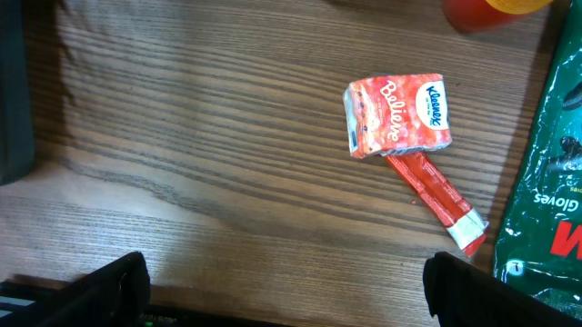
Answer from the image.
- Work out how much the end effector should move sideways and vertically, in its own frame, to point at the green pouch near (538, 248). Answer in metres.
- 0.208m right; 0.099m down
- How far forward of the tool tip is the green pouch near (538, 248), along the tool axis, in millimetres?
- 119mm
